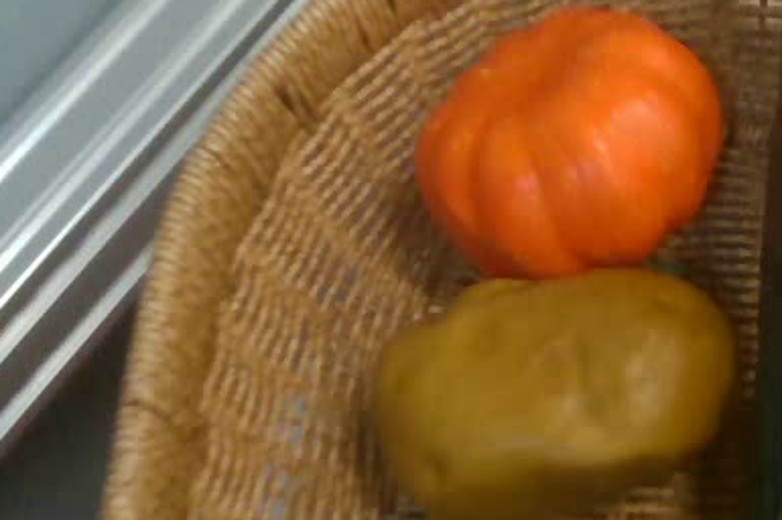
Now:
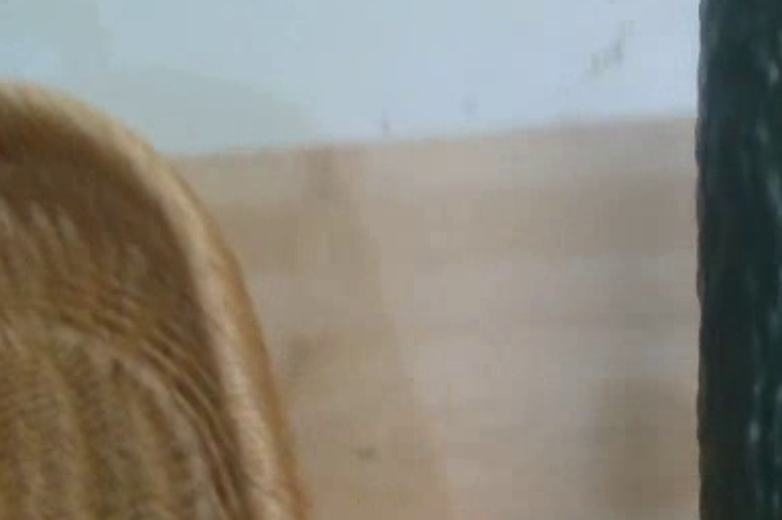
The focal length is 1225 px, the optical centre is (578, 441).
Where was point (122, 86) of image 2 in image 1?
out of view
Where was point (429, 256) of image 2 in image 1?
out of view
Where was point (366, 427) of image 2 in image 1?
out of view
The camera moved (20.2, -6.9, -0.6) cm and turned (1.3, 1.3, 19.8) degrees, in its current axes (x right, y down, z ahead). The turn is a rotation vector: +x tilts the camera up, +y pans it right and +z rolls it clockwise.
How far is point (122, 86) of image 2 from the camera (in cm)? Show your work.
Same point in image 1: out of view, so can't triangulate
Depth by eye ≈ 42.7 cm
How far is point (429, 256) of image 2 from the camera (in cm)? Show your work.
Same point in image 1: out of view, so can't triangulate
Depth by eye ≈ 36.9 cm
